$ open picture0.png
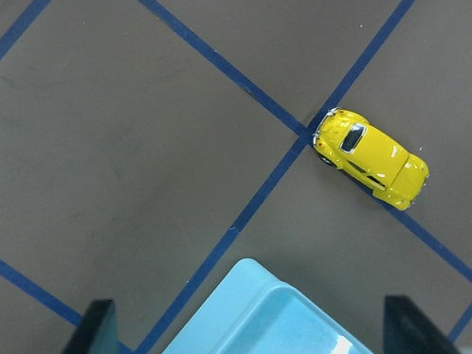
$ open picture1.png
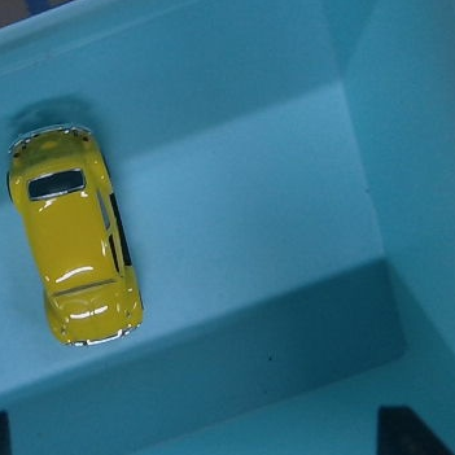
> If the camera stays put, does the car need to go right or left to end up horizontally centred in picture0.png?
left
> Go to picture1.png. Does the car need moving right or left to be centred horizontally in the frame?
right
